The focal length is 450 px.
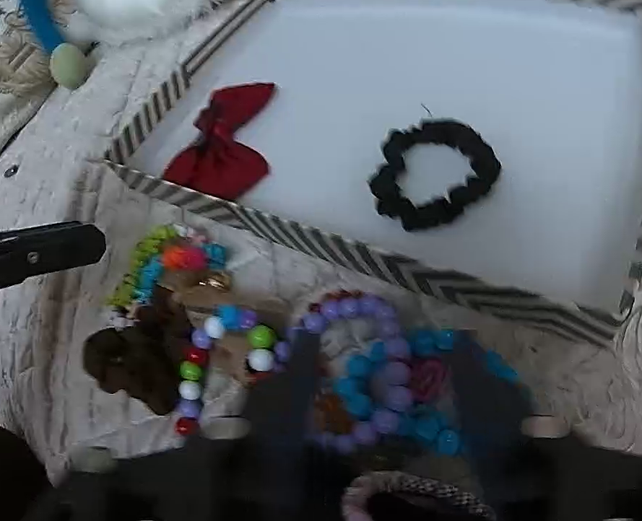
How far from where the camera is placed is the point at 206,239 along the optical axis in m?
0.26

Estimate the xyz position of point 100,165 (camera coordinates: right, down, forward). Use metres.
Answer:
(-0.201, -0.081, 0.361)

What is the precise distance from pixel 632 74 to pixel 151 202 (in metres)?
0.33

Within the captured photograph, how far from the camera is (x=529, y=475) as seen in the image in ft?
0.22

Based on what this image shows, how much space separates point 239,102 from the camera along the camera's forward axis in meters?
0.30

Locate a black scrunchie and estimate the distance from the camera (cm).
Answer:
(434, 174), 21.6 cm

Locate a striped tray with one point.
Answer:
(445, 282)

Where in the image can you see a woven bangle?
[437, 520]

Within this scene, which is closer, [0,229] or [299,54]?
[299,54]

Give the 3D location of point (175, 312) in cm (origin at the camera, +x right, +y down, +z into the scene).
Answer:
(-7.3, 2.6, 21.3)

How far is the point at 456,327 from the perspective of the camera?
177mm

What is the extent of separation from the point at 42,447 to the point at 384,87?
1.073 ft

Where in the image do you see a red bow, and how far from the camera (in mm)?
(228, 145), 281 mm

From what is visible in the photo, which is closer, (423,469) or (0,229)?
(423,469)

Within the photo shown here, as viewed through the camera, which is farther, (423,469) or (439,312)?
(439,312)

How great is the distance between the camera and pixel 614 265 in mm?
157

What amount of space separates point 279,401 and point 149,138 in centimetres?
28.5

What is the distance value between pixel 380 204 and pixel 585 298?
0.10 m

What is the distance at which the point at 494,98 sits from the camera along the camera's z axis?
22.8cm

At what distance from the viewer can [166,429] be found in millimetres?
199

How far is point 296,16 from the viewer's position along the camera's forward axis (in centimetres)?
36.7
